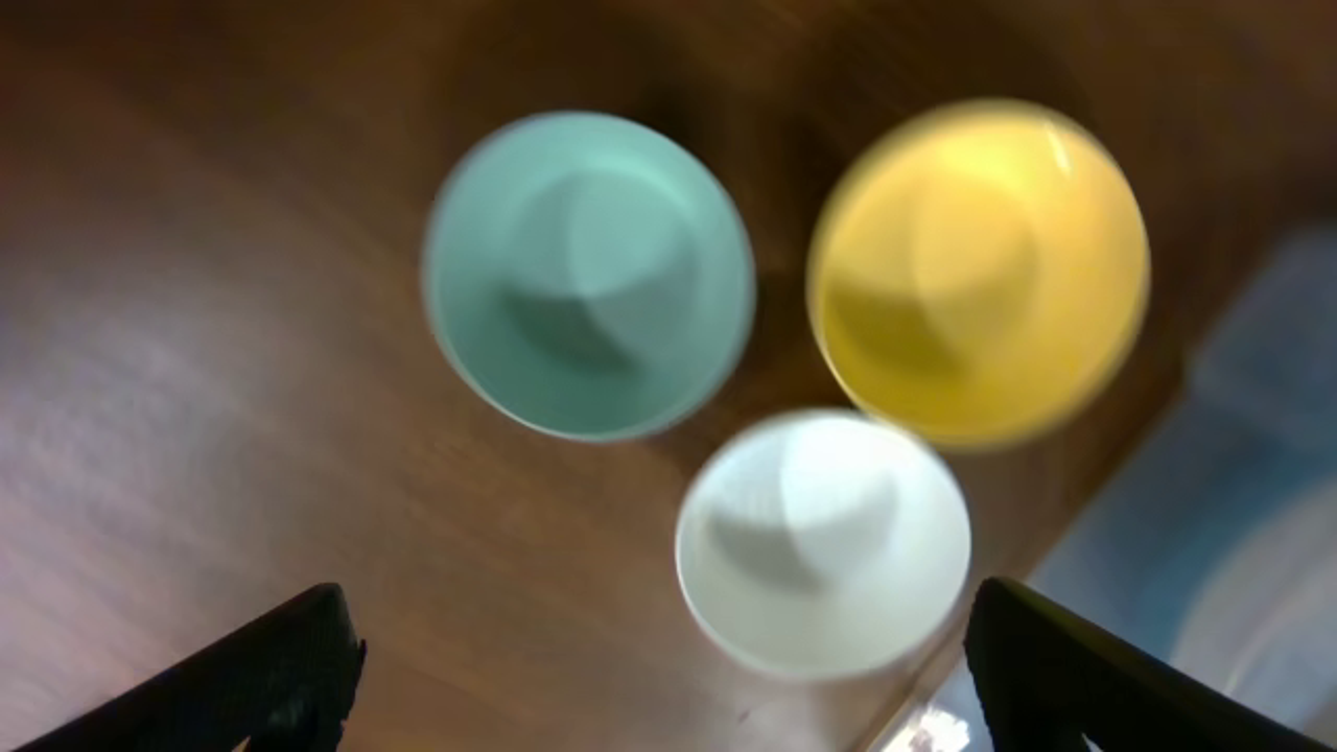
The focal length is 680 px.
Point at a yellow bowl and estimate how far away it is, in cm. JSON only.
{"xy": [982, 268], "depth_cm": 28.8}
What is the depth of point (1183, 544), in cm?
31.9
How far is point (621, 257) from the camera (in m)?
0.294
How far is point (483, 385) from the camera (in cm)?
26.9
